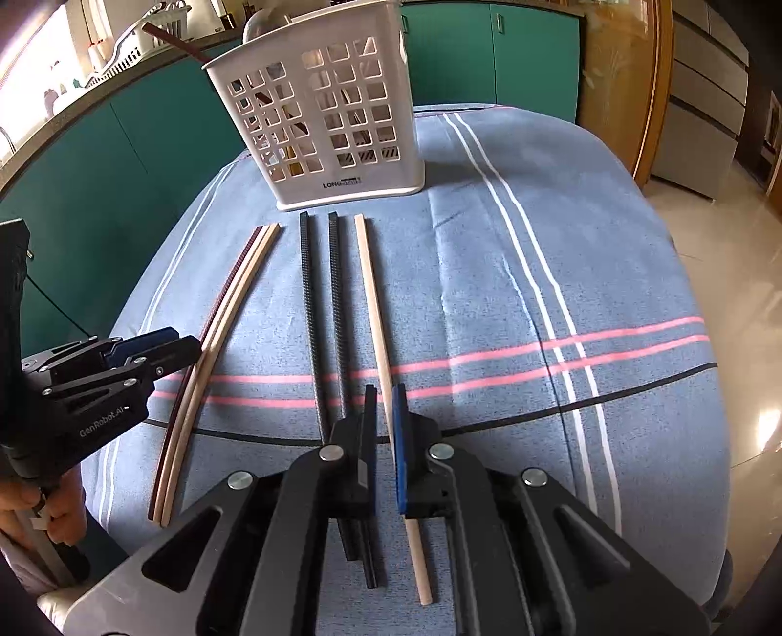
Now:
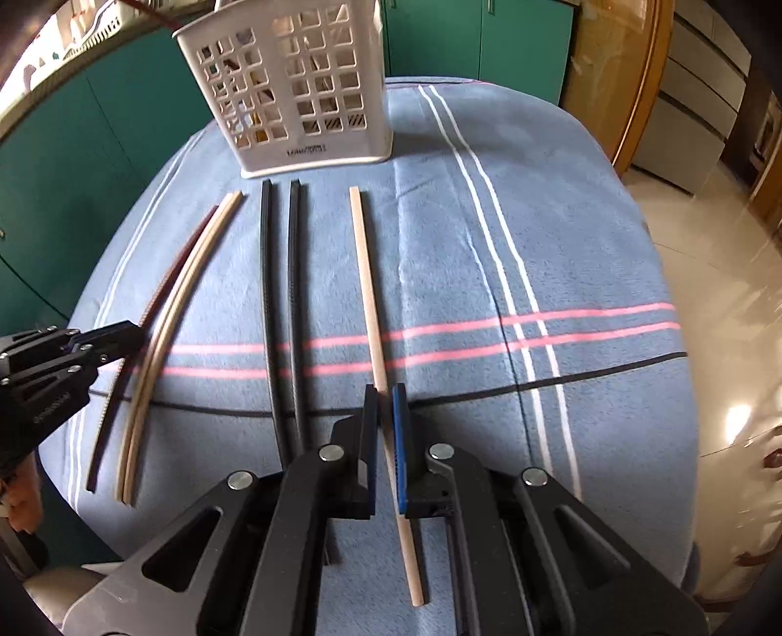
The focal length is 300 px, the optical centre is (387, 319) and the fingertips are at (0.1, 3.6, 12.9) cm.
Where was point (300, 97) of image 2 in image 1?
[334, 130]
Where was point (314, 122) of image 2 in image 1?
[349, 154]
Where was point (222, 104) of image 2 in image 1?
[255, 137]
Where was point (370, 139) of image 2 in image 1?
[404, 171]
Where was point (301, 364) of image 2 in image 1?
[349, 393]
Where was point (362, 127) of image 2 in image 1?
[395, 159]
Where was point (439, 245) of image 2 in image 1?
[478, 273]
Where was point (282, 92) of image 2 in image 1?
[315, 125]
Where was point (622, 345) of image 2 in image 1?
[655, 361]
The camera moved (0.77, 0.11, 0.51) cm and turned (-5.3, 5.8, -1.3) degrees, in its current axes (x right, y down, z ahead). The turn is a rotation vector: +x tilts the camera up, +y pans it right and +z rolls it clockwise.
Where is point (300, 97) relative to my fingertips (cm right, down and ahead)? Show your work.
Same point in image 1: (334, 130)
Lens distortion: too large to triangulate
Depth ≈ 16.3 cm
Right of the camera ≈ -6.2 cm
Down from the camera ≈ -15.7 cm
From the fingertips = (right, down, depth) − fingertips = (-6.2, -15.7, 16.3) − (0.1, 3.6, 12.9) = (-6.3, -19.3, 3.4) cm
If I closed now, would that point be between the fingertips? no
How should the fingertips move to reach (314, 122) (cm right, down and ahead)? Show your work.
Same point in image 1: (349, 154)
Lens distortion: too large to triangulate
Depth ≈ 18.5 cm
Right of the camera ≈ -5.5 cm
Down from the camera ≈ -14.7 cm
From the fingertips = (right, down, depth) − fingertips = (-5.5, -14.7, 18.5) − (0.1, 3.6, 12.9) = (-5.6, -18.3, 5.6) cm
If I closed now, would that point be between the fingertips? no
